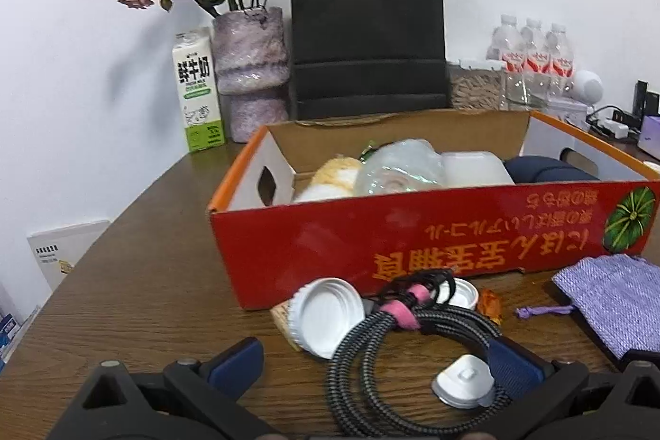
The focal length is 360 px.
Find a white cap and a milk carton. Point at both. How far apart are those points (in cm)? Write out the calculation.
White cap: at (327, 306), depth ≈ 18.0 cm
Milk carton: at (193, 62), depth ≈ 49.7 cm
Offset across the image ≈ 46.8 cm
Depth offset = 49.7 - 18.0 = 31.7 cm
Total distance = sqrt(offset across the image^2 + depth offset^2) = sqrt(46.8^2 + 31.7^2) = 56.5 cm
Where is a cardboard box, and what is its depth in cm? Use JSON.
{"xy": [275, 246], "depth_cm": 18.7}
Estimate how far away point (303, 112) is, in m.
0.556
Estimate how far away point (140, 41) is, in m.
0.526
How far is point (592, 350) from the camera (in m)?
0.171
